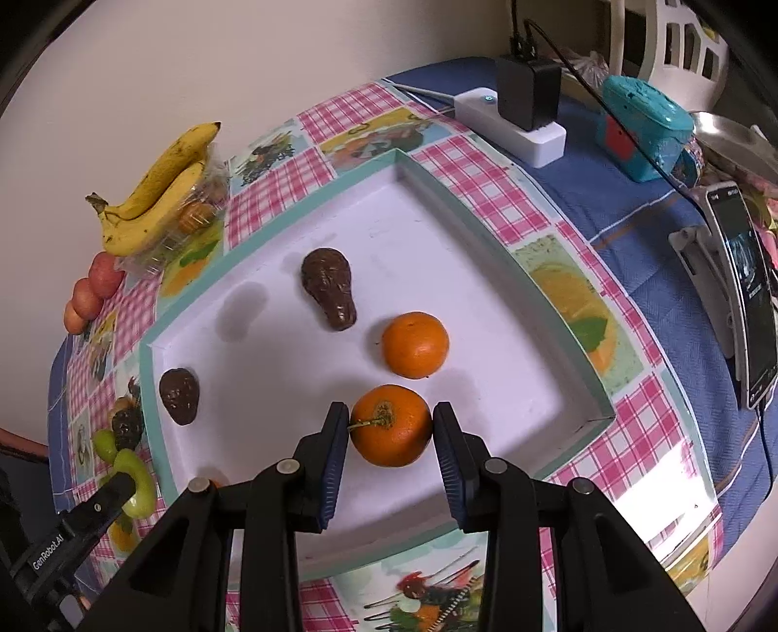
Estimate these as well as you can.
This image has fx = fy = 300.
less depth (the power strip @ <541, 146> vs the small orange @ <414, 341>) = the small orange
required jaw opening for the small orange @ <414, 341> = 3 cm
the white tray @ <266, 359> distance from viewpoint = 20 cm
